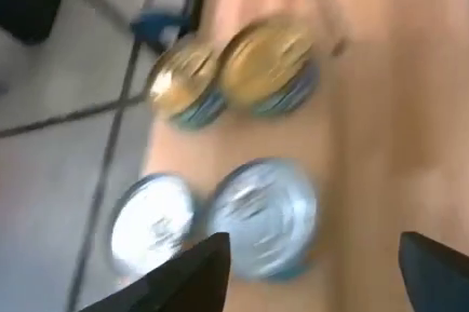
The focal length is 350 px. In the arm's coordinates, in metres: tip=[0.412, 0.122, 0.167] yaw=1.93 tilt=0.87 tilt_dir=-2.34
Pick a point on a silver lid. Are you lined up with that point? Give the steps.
Silver lid: pixel (151, 224)
Spot straight below the gripper: (411, 301)
Offset right in the image ≈ -0.175 m
Offset up in the image ≈ 0.058 m
Image right, in the arm's axes = (cos(yaw), sin(yaw)) = (cos(1.93), sin(1.93)) = (-0.352, 0.936)
Image up, in the arm's axes = (-sin(yaw), cos(yaw)) = (-0.936, -0.352)
Move = offset right × image right + offset up × image up = -0.175 × (-0.352, 0.936) + 0.058 × (-0.936, -0.352) = (0.007, -0.184) m
Target = tip + move = (0.412, 0.122) + (0.007, -0.184) = (0.419, -0.062) m
Length of the move = √(0.007² + (-0.184)²) = 0.184 m
Lined up (within 0.02 m)? 0.184 ≥ 0.02, so no
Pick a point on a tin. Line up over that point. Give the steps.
Tin: pixel (269, 68)
Spot straight below the gripper: (411, 301)
Offset right in the image ≈ -0.073 m
Offset up in the image ≈ 0.176 m
Image right, in the arm's axes = (cos(yaw), sin(yaw)) = (cos(1.93), sin(1.93)) = (-0.352, 0.936)
Image up, in the arm's axes = (-sin(yaw), cos(yaw)) = (-0.936, -0.352)
Move = offset right × image right + offset up × image up = -0.073 × (-0.352, 0.936) + 0.176 × (-0.936, -0.352) = (-0.139, -0.130) m
Target = tip + move = (0.412, 0.122) + (-0.139, -0.130) = (0.273, -0.008) m
Length of the move = √((-0.139)² + (-0.130)²) = 0.190 m
Lined up before moving (within 0.02 m)? 0.190 ≥ 0.02, so no
